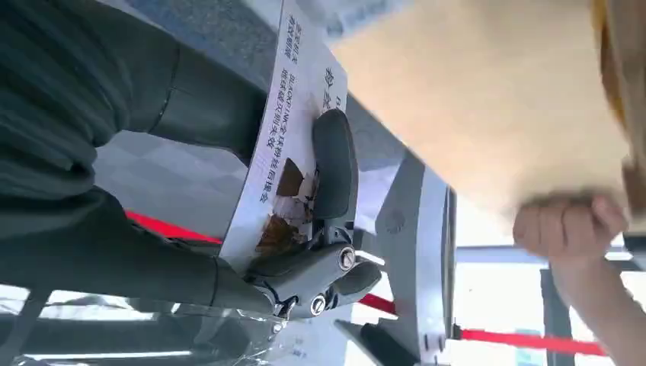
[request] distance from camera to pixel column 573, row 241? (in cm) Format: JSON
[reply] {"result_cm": 34.2}
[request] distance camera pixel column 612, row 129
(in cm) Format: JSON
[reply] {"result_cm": 25.0}
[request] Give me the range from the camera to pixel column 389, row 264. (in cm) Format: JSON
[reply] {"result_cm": 123.2}
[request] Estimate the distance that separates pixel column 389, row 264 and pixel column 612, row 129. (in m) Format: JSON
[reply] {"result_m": 1.039}
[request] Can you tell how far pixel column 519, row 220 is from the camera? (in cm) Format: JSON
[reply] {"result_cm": 38.8}
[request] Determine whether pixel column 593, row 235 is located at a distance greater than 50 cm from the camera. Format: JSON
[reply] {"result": false}
